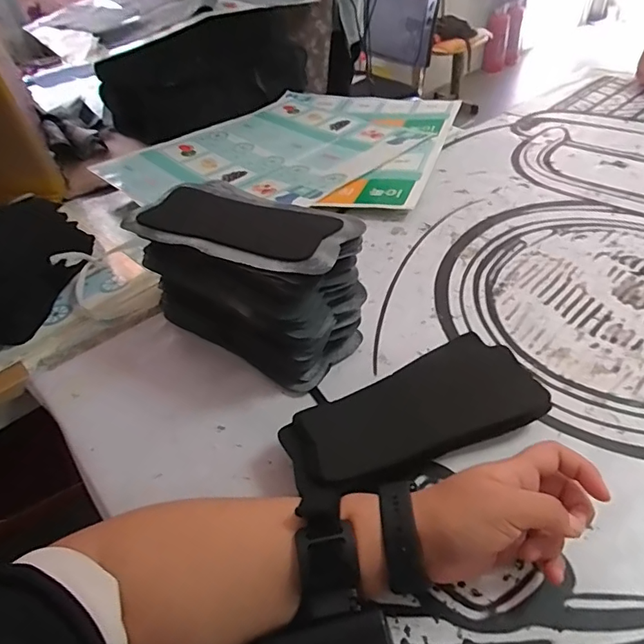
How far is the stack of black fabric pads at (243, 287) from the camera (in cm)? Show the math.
Endpoints: (122, 226), (365, 226)
Real span ~ 24.9 cm
Span in pixels = 365 - 122 = 243 px
Focal length ~ 480 px
Distance from the camera = focal length * real span / span in pixels = 480 * 24.9 / 243 = 49.2 cm
